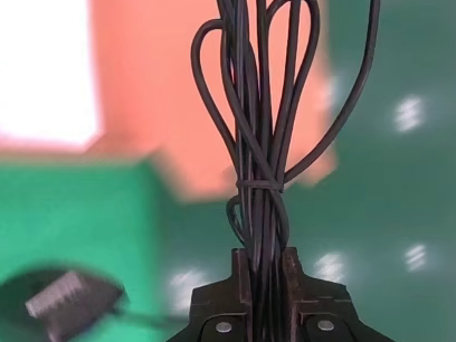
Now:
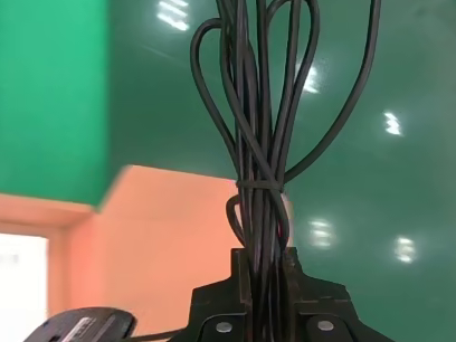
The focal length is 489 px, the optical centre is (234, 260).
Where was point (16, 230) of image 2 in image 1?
out of view
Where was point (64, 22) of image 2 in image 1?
out of view
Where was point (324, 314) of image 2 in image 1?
on the gripper
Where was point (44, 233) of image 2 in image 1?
out of view
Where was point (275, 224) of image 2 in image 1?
on the gripper
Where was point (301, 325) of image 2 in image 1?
on the gripper
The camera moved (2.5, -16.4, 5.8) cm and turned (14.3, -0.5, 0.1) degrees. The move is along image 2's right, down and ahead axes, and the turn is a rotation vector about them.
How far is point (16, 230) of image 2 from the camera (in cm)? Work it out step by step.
Match in image 1: out of view, so can't triangulate
Estimated depth ≈ 41.0 cm
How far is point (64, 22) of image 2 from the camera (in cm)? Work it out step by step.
Match in image 1: out of view, so can't triangulate
Estimated depth ≈ 48.4 cm
